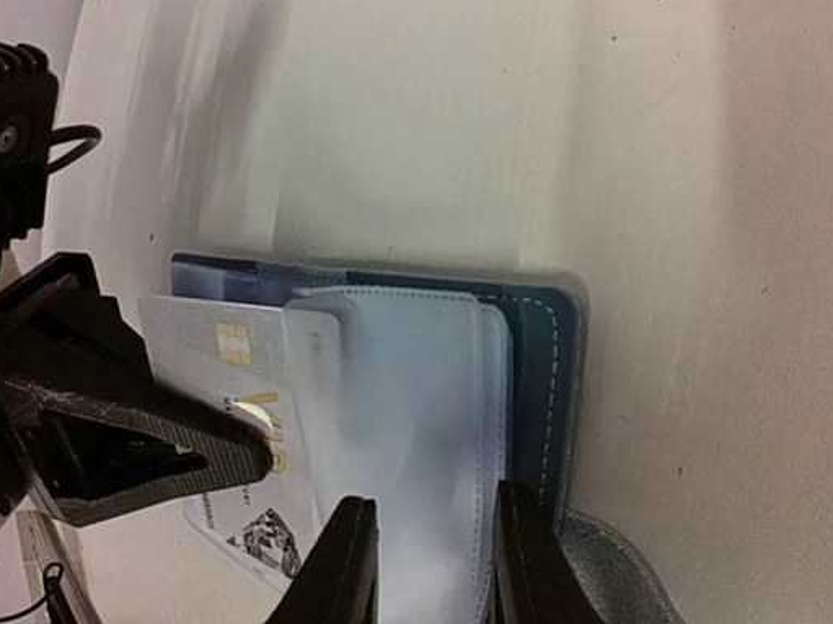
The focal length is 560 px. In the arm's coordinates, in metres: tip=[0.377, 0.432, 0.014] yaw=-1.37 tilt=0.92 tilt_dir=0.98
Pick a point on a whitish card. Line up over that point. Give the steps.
Whitish card: pixel (209, 364)
Spot straight below the gripper: (457, 504)
Error right in the image ≈ -0.065 m
Error up in the image ≈ 0.026 m
Image right, in the arm's axes = (cos(yaw), sin(yaw)) = (cos(-1.37), sin(-1.37)) = (0.199, -0.980)
Image up, in the arm's axes = (-sin(yaw), cos(yaw)) = (0.980, 0.199)
Move = error right × image right + error up × image up = -0.065 × (0.199, -0.980) + 0.026 × (0.980, 0.199) = (0.013, 0.069) m
New position = tip + move = (0.377, 0.432) + (0.013, 0.069) = (0.390, 0.501) m
Length of the move = √(0.013² + 0.069²) = 0.070 m
Lined up before the move (within 0.02 m)? 0.070 ≥ 0.02, so no
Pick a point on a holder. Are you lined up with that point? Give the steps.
Holder: pixel (542, 333)
Spot straight below the gripper: (457, 504)
Error right in the image ≈ 0.018 m
Error up in the image ≈ 0.035 m
Image right, in the arm's axes = (cos(yaw), sin(yaw)) = (cos(-1.37), sin(-1.37)) = (0.199, -0.980)
Image up, in the arm's axes = (-sin(yaw), cos(yaw)) = (0.980, 0.199)
Move = error right × image right + error up × image up = 0.018 × (0.199, -0.980) + 0.035 × (0.980, 0.199) = (0.038, -0.011) m
New position = tip + move = (0.377, 0.432) + (0.038, -0.011) = (0.415, 0.421) m
Length of the move = √(0.038² + (-0.011)²) = 0.040 m
Lined up (within 0.02 m)? 0.040 ≥ 0.02, so no
